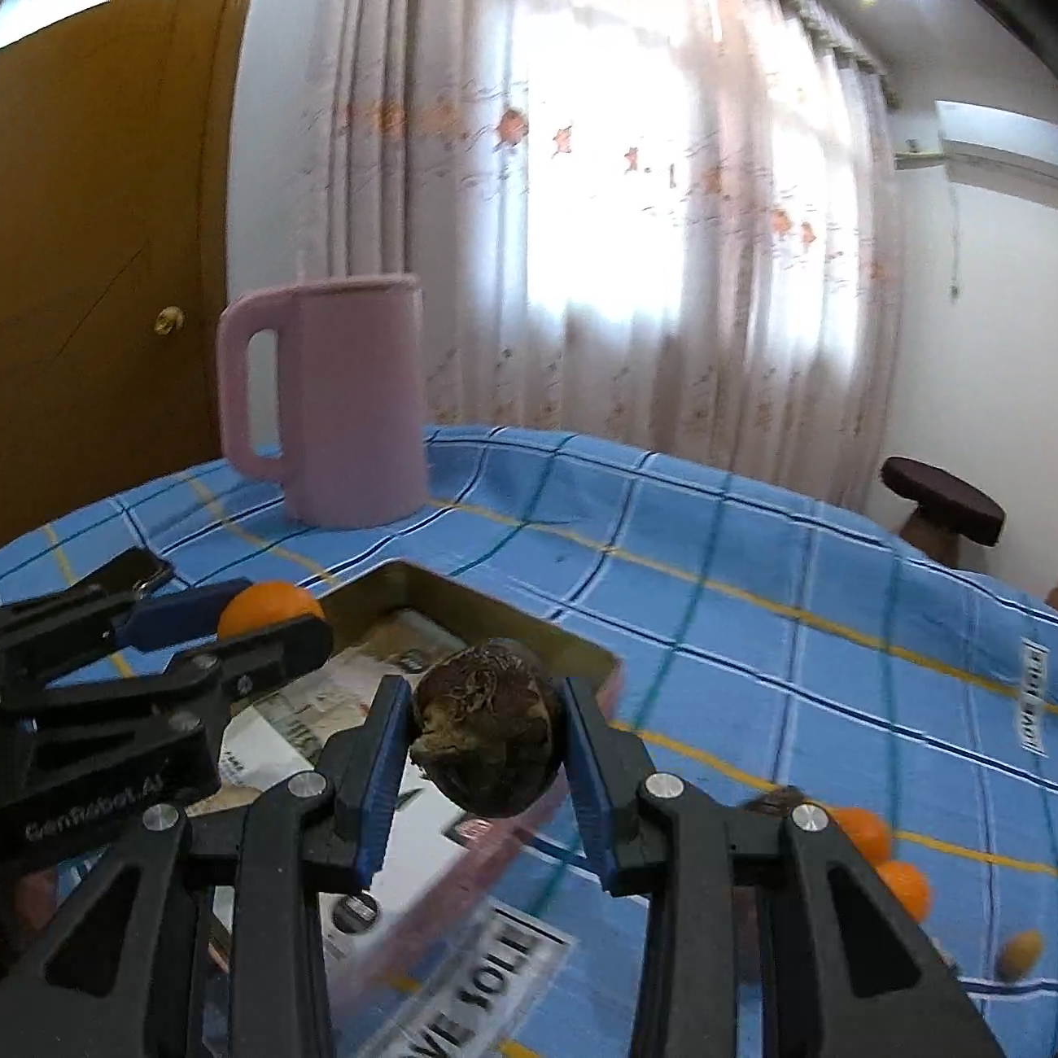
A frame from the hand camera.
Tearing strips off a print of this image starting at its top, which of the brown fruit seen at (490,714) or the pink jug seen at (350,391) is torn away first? the pink jug
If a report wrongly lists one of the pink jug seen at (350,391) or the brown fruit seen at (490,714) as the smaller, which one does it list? the pink jug
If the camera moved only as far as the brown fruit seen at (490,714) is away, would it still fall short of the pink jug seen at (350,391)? yes
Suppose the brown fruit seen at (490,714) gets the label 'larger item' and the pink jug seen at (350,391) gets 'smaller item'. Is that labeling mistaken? yes
